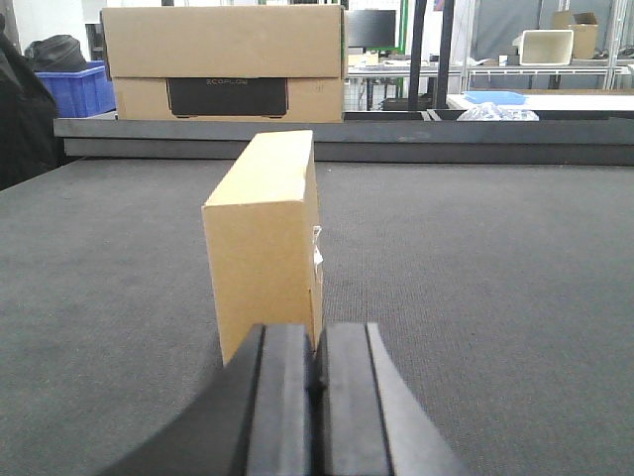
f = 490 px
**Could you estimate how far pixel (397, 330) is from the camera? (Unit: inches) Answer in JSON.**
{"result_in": 16.1}

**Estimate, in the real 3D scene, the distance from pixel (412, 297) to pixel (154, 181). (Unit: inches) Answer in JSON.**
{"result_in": 21.4}

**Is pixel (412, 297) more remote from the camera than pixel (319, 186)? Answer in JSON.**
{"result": false}

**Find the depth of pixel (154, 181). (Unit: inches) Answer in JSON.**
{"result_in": 33.3}

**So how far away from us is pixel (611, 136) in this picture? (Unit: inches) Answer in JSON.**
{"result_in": 35.6}

